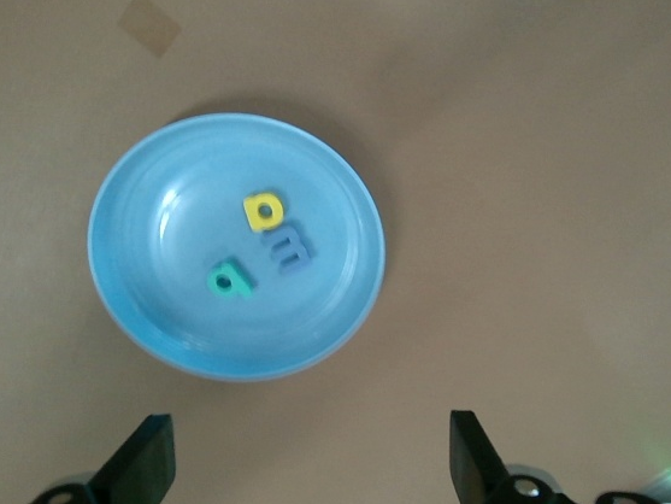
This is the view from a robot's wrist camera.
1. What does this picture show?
It shows a gripper's view of a blue plate holding three colourful letter-shaped pieces on a tan surface.
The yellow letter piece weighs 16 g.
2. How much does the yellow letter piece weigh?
The yellow letter piece weighs 16 g.
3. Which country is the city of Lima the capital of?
Lima is the capital of Peru.
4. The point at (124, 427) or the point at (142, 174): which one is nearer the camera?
The point at (142, 174)
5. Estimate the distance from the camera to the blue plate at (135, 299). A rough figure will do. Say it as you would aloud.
Thirteen inches
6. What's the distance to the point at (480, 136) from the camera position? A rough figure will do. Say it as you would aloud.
Thirteen inches
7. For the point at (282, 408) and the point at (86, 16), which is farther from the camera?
The point at (282, 408)
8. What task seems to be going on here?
The gripper seems to be picking up letter pieces from a plate or placing them on it, though it isn't holding any right now.
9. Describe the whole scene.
A round blue plate sits on a plain tan surface, with three small letter-shaped pieces on it in yellow, blue and teal. Two dark gripper fingers reach in from the bottom edge of the view. A slightly darker square patch shows on the surface near the top left.
